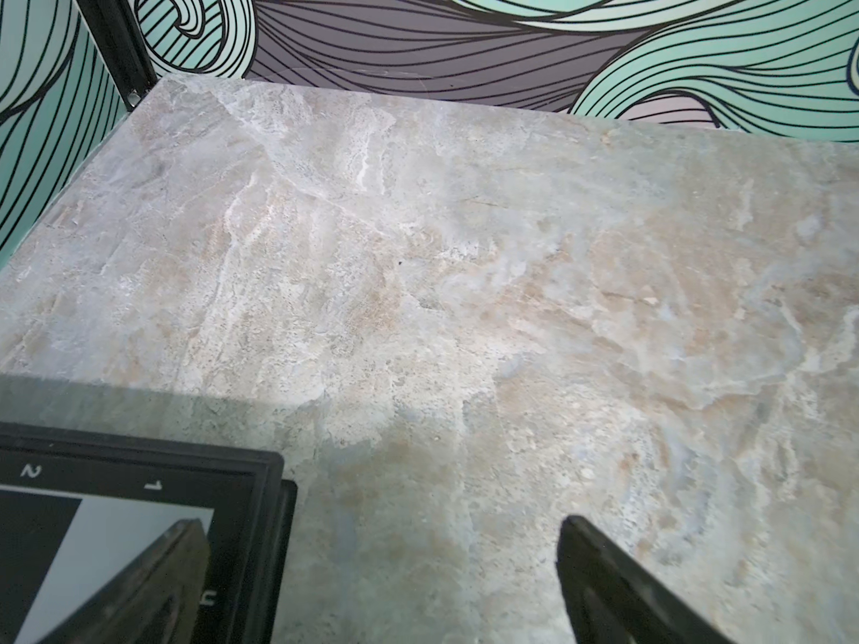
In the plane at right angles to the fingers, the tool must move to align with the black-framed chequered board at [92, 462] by 91 millimeters to the left and 0 millimeters up.
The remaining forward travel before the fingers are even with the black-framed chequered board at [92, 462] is 22 millimeters.
